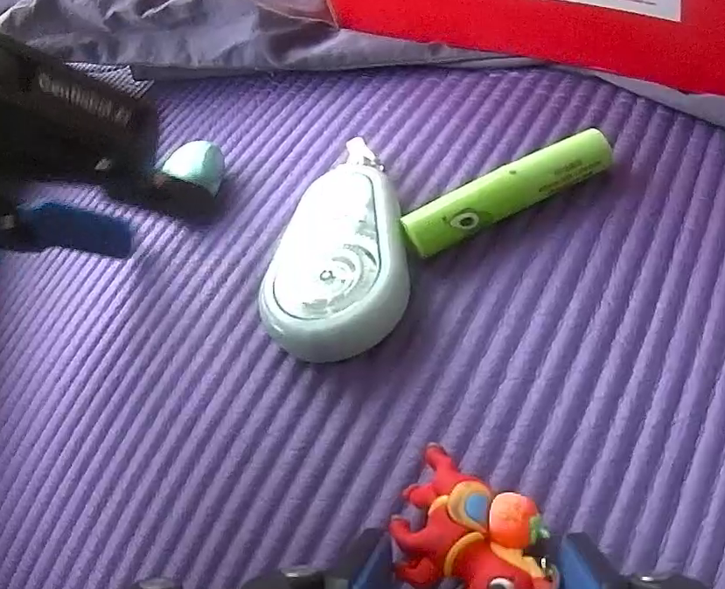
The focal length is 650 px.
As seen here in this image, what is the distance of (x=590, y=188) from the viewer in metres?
0.230

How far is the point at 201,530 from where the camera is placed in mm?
193

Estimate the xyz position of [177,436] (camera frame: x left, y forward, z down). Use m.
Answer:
(0.065, 0.217, 0.047)

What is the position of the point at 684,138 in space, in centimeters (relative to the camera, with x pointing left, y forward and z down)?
(-12.5, 23.3, -6.6)

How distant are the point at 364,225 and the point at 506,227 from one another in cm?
5.0

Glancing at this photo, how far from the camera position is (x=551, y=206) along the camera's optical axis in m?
0.229

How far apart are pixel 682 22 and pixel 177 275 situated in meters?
0.226

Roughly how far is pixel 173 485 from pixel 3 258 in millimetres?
213

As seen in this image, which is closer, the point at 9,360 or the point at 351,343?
the point at 351,343

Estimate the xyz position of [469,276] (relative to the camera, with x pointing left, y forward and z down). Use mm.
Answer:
(-36, 220, -6)

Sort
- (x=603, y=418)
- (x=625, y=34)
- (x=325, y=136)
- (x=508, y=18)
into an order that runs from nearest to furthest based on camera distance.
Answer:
(x=603, y=418), (x=625, y=34), (x=508, y=18), (x=325, y=136)

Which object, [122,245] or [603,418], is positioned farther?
[122,245]

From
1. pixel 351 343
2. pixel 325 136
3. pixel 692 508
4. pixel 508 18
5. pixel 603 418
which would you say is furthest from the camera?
pixel 325 136

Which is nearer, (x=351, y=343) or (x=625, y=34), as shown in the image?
(x=351, y=343)

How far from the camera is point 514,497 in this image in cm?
13.0

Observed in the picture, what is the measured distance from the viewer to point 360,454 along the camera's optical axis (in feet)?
0.628

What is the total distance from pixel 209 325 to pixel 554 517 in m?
0.145

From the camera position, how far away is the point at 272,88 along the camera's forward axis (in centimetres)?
33.9

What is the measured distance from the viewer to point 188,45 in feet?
1.124

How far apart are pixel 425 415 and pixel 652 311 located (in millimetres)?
79

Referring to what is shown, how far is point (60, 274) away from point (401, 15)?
0.679 ft

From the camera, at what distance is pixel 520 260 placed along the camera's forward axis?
0.218 m

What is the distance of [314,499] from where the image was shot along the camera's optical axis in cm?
18.7
